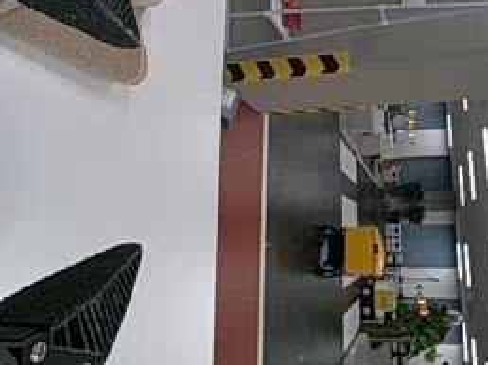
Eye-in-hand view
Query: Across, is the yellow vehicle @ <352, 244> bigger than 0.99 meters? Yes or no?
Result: No.
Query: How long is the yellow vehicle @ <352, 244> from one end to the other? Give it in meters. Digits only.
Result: 0.75
